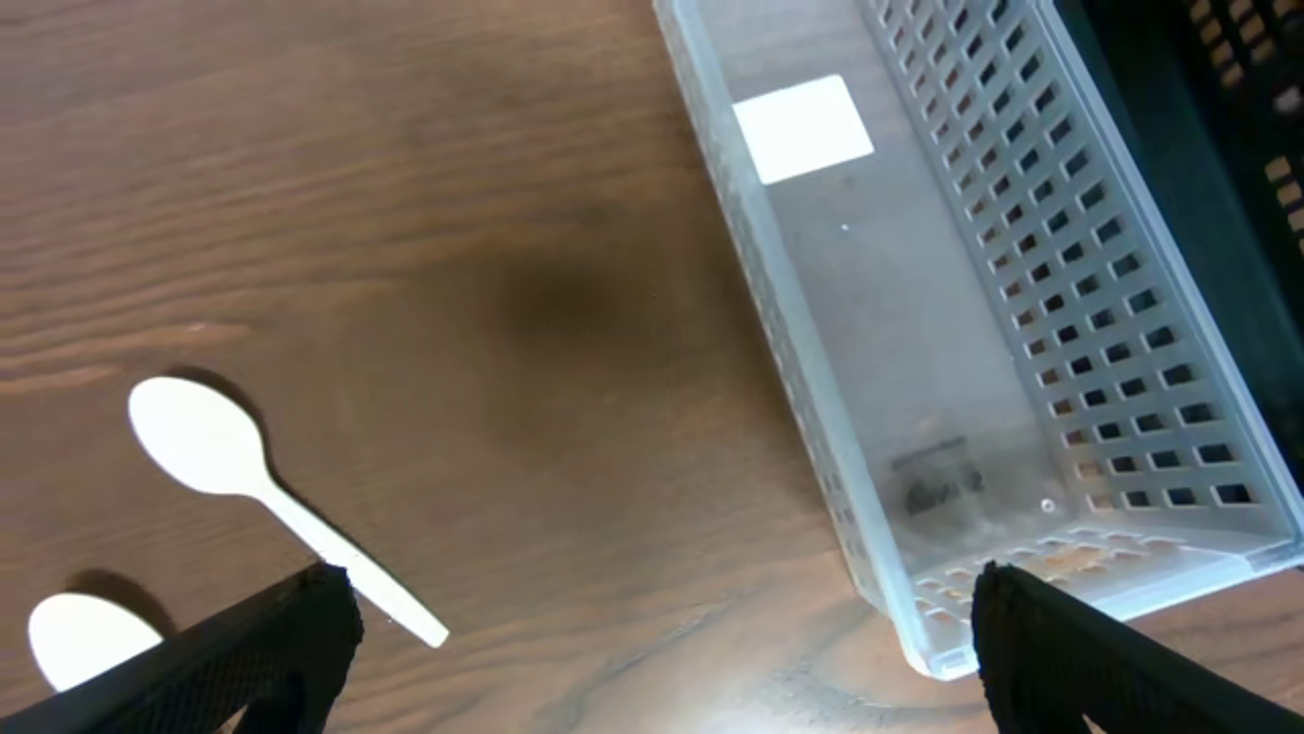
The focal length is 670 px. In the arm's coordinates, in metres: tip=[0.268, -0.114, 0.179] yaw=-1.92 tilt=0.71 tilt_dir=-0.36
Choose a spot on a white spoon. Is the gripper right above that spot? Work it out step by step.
White spoon: pixel (200, 439)
Spot straight below the gripper: (650, 559)
Offset right in the picture ≈ -0.197 m
Offset up in the picture ≈ 0.048 m
Picture right, in the arm's axes = (cos(yaw), sin(yaw)) = (cos(-1.92), sin(-1.92)) = (-0.342, -0.940)
Picture up, in the arm's axes = (-sin(yaw), cos(yaw)) = (0.940, -0.342)
Move = offset right * picture right + offset up * picture up = -0.197 * (-0.342, -0.940) + 0.048 * (0.940, -0.342) = (0.112, 0.169) m
New position = tip + move = (0.268, -0.114) + (0.112, 0.169) = (0.380, 0.055) m
Distance to move = sqrt(0.112^2 + 0.169^2) = 0.203 m
Lined up (within 0.02 m)? 0.203 >= 0.02, so no
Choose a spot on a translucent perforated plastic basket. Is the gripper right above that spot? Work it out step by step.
Translucent perforated plastic basket: pixel (1034, 431)
Spot straight below the gripper: (650, 559)
Offset right in the picture ≈ 0.168 m
Offset up in the picture ≈ 0.056 m
Picture right, in the arm's axes = (cos(yaw), sin(yaw)) = (cos(-1.92), sin(-1.92)) = (-0.342, -0.940)
Picture up, in the arm's axes = (-sin(yaw), cos(yaw)) = (0.940, -0.342)
Move = offset right * picture right + offset up * picture up = 0.168 * (-0.342, -0.940) + 0.056 * (0.940, -0.342) = (-0.005, -0.177) m
New position = tip + move = (0.268, -0.114) + (-0.005, -0.177) = (0.263, -0.291) m
Distance to move = sqrt((-0.005)^2 + (-0.177)^2) = 0.177 m
Lined up (within 0.02 m)? 0.177 >= 0.02, so no
